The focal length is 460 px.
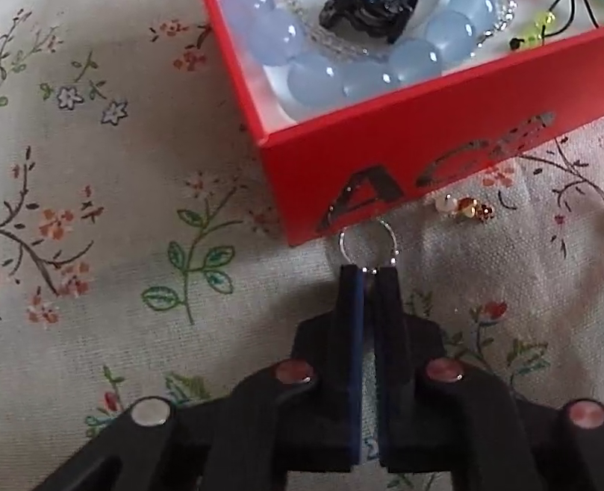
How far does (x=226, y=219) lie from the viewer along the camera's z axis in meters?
0.13

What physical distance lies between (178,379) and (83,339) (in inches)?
1.13

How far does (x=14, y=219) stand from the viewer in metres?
0.12

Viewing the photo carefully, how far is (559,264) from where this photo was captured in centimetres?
11.5

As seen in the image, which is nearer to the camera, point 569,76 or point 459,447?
point 459,447

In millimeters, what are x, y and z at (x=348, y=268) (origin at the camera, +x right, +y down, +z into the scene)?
(11, 6, 113)

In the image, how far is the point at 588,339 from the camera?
0.11 m

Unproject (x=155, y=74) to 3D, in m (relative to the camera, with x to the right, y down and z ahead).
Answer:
(-0.050, -0.055, 0.141)

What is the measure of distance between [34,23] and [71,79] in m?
0.04

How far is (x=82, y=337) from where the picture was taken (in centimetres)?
11.5

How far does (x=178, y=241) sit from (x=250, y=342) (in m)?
0.03

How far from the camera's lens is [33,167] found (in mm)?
127

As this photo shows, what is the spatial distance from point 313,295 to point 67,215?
2.98 inches

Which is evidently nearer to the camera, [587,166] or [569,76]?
[569,76]

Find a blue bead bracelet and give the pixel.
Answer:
[304,69]

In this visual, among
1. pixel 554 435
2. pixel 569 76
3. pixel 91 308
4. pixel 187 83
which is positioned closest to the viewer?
pixel 554 435

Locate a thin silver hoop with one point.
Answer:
(367, 243)

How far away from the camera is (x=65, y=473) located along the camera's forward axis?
2.34 inches

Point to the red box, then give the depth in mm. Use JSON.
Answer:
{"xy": [461, 138], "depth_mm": 96}

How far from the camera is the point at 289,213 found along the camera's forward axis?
0.329 ft
